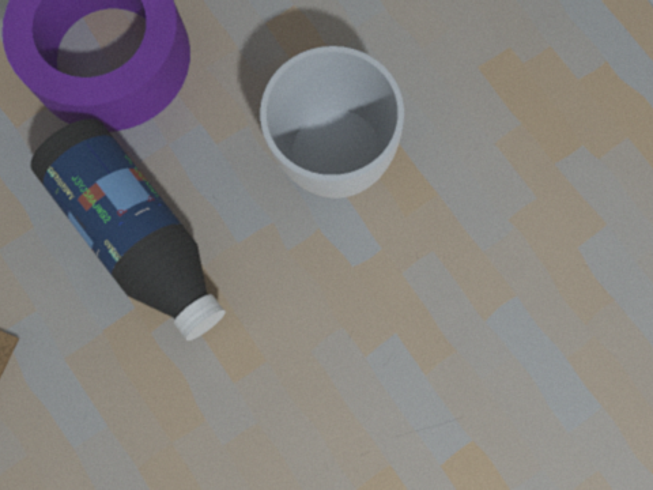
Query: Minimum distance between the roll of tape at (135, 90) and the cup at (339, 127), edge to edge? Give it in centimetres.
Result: 8
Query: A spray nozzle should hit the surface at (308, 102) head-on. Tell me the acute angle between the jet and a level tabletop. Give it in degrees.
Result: 13
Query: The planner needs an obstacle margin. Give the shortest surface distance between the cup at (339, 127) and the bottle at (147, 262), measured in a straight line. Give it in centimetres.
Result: 7
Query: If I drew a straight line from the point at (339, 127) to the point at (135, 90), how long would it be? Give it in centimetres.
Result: 14
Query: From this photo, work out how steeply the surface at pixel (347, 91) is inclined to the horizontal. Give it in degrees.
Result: 78
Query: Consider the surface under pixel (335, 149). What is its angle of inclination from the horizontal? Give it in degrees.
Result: 0
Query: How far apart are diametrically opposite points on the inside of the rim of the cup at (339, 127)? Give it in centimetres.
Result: 8
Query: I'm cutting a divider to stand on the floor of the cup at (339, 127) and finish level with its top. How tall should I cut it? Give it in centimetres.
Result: 7
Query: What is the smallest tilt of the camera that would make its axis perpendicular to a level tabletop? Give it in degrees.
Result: 14
